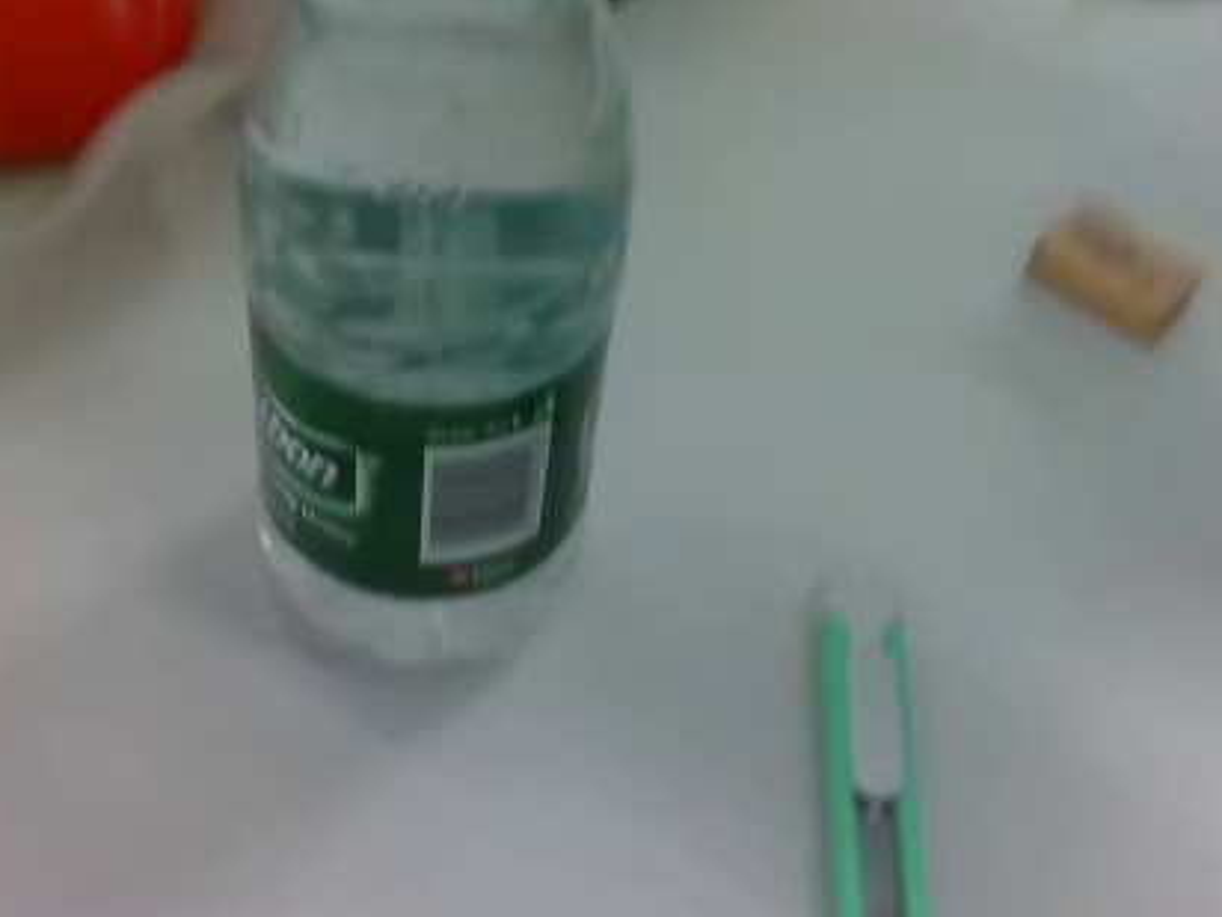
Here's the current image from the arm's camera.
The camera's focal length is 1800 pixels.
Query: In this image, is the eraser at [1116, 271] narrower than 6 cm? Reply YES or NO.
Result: YES
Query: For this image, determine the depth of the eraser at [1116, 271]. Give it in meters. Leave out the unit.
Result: 0.397
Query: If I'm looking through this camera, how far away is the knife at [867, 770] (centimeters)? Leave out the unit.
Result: 31.4
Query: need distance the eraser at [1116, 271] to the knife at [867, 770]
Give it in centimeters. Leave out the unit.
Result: 13.7
